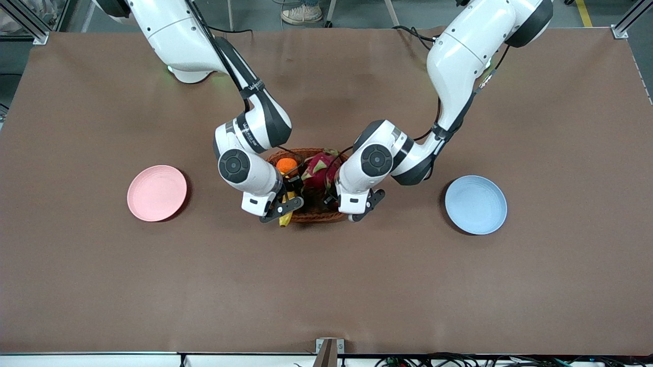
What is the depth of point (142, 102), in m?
1.266
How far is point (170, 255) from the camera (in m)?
1.065
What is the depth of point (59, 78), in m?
1.306
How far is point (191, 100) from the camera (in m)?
1.276
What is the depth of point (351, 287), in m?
1.021
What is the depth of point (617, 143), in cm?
117.9
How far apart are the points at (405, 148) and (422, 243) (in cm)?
42.6
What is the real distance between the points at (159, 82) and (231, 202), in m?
0.580
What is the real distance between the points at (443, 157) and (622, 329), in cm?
70.3
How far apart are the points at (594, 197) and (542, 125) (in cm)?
29.3
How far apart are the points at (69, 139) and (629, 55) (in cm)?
214.9
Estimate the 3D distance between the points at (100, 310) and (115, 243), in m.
0.202
